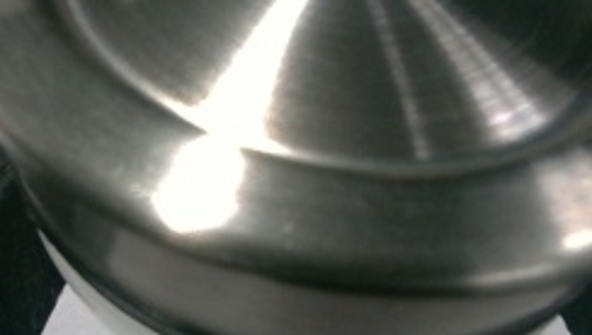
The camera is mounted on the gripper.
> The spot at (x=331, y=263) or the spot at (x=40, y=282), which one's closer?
spot at (x=331, y=263)
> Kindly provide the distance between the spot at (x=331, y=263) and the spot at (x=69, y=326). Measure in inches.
7.0
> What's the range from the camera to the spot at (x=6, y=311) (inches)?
3.0
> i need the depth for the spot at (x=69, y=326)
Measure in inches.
7.7
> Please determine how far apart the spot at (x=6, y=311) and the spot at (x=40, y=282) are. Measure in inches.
0.3
